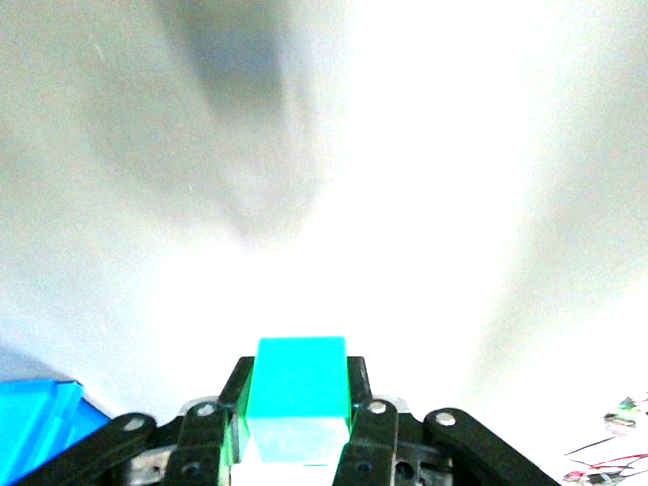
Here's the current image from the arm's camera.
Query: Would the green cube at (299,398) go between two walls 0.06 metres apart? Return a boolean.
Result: true
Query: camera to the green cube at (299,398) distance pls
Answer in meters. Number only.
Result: 0.132
